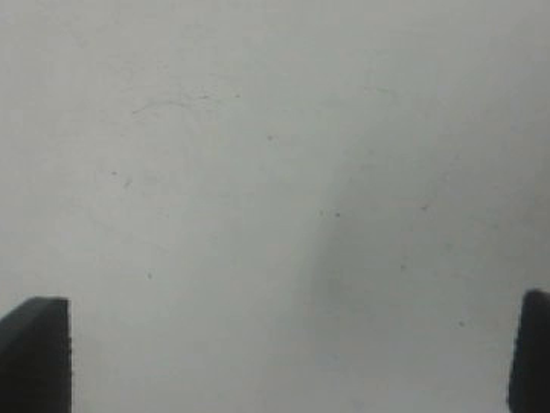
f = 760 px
What's the camera's distance to the point at (87, 355)?
Answer:
By my estimate, the point at (87, 355) is 0.269 m from the camera.
i need the depth for the point at (238, 5)
Answer:
The point at (238, 5) lies at roughly 0.256 m from the camera.
Can you tell how far the point at (246, 345) is from the camera?
Answer:
Along the camera's viewing axis, the point at (246, 345) is 0.264 m out.
How far does the point at (229, 343) lie from the point of view of this shot?
Answer:
The point at (229, 343) is at a depth of 0.265 m.
What's the distance to the point at (450, 116) from the camera position?
Answer:
From the viewpoint of this photo, the point at (450, 116) is 0.252 m away.
please estimate depth for the point at (402, 180)
Answer:
The estimated depth of the point at (402, 180) from the camera is 0.255 m.
what is distance of the point at (40, 206) to the camera
Answer:
Relative to the camera, the point at (40, 206) sits at a depth of 0.267 m.
